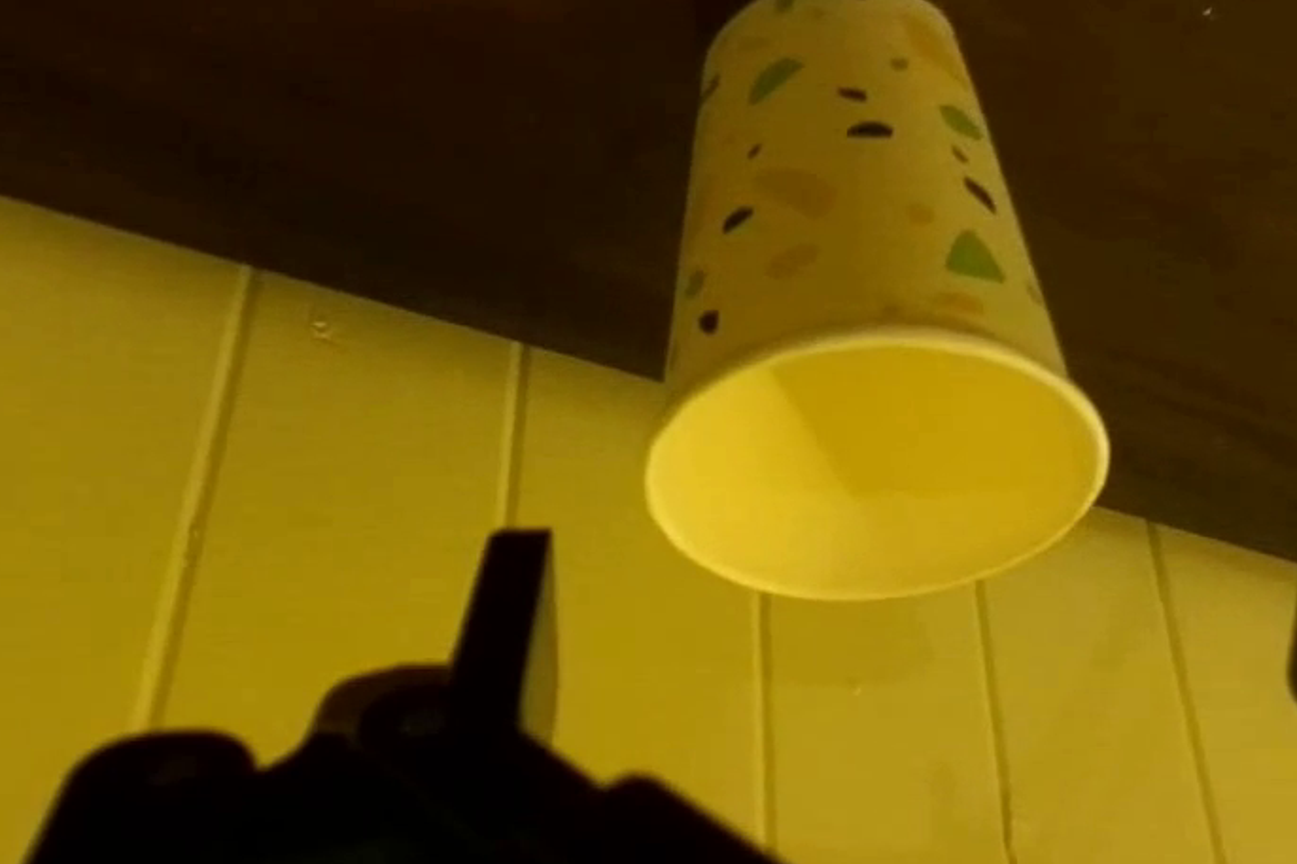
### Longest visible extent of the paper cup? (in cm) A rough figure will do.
13 centimetres

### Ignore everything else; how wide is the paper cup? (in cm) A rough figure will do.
7 centimetres

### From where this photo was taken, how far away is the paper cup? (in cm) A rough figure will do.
30 centimetres

